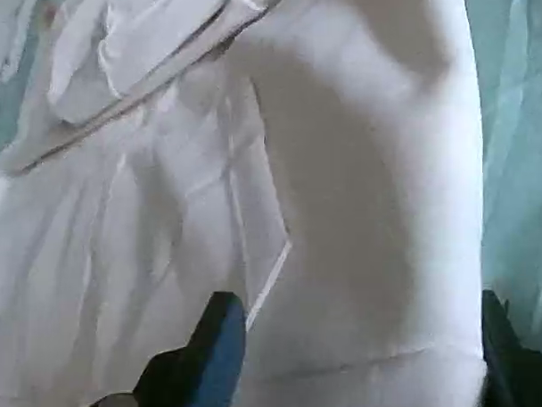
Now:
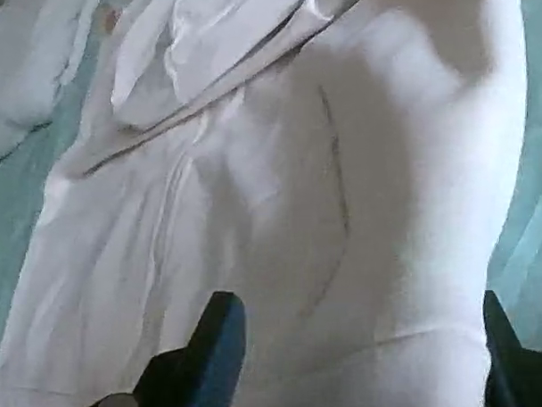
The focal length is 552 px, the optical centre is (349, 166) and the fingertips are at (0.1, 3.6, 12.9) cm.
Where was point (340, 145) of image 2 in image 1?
[270, 135]
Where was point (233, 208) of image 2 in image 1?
[165, 202]
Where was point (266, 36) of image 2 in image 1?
[199, 26]
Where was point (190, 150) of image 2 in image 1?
[124, 144]
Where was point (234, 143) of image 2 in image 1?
[167, 136]
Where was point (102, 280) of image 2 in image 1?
[41, 279]
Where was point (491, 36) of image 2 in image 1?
[438, 25]
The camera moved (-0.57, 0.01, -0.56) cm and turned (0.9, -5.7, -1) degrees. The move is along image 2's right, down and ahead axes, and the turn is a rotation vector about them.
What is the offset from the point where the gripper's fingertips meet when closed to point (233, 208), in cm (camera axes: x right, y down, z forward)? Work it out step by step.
In image 1: (165, 202)
Lens distortion: too large to triangulate
Depth by eye ≈ 26.3 cm
Right of the camera = (x − centre x) × depth ÷ focal length = (233 − 349) × 26.3 ÷ 552 = -5.5 cm
Down from the camera = (y − centre y) × depth ÷ focal length = (208 − 166) × 26.3 ÷ 552 = 2.0 cm
From the fingertips = (right, down, depth) − fingertips = (-5.5, 2.0, 26.3) − (0.1, 3.6, 12.9) = (-5.6, -1.6, 13.4) cm
Between the fingers? no
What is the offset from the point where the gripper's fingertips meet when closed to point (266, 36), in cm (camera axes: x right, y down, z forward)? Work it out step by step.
In image 1: (199, 26)
Lens distortion: small
With the camera's turn undone = (199, 26) rotated by (-0.9, 5.7, 1) degrees = (259, 36)
Shift in x = 259 − 266 = -7 px, too small to triangulate
Depth by eye ≈ 32.5 cm
Right of the camera ≈ -5.0 cm
Down from the camera ≈ -7.9 cm
From the fingertips = (right, down, depth) − fingertips = (-5.0, -7.9, 32.5) − (0.1, 3.6, 12.9) = (-5.1, -11.5, 19.6) cm
Between the fingers? no
